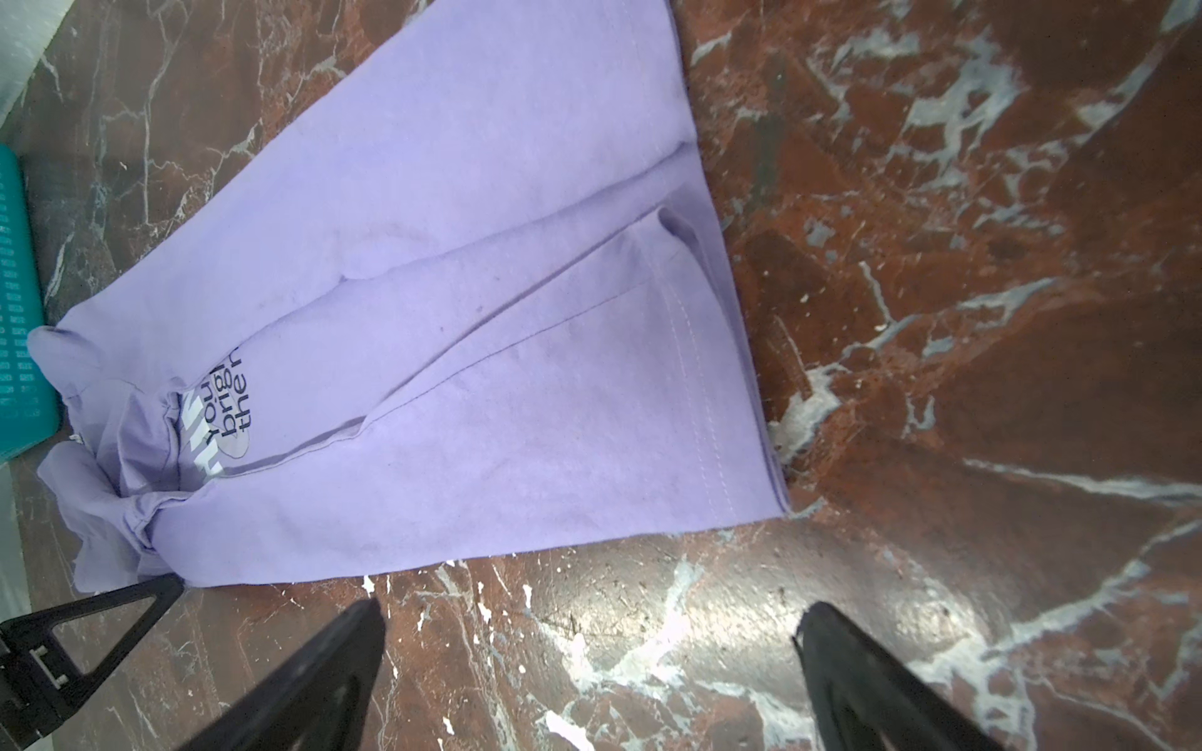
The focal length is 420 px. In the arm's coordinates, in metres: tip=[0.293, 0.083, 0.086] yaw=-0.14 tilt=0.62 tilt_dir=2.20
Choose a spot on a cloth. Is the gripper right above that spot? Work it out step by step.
Cloth: pixel (423, 358)
Spot straight below the gripper: (665, 518)
Gap right in the image ≈ -0.123 m
Gap up in the image ≈ 0.056 m
Image right, in the arm's axes = (cos(yaw), sin(yaw)) = (cos(-0.14), sin(-0.14)) = (0.990, -0.140)
Image up, in the arm's axes = (-sin(yaw), cos(yaw)) = (0.140, 0.990)
Move = gap right × image right + gap up × image up = -0.123 × (0.990, -0.140) + 0.056 × (0.140, 0.990) = (-0.114, 0.073) m
Target = tip + move = (0.293, 0.083) + (-0.114, 0.073) = (0.179, 0.156) m
Distance to move = √((-0.114)² + 0.073²) = 0.135 m
Lined up (within 0.02 m)? 0.135 ≥ 0.02, so no
